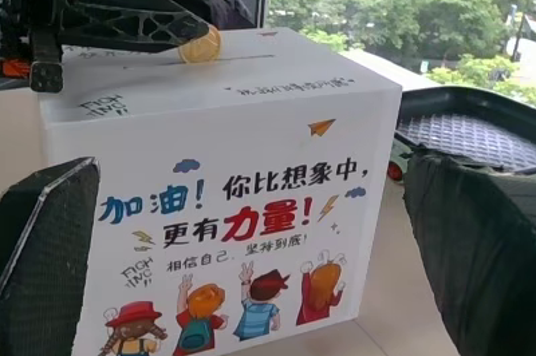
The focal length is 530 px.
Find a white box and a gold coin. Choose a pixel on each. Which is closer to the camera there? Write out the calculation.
White box: pixel (243, 162), depth ≈ 23.4 cm
Gold coin: pixel (204, 48), depth ≈ 27.6 cm
Compare the depths: 23.4 < 27.6
Answer: white box
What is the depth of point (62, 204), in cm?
8.3
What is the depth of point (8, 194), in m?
0.08
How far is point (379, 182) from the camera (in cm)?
26.1
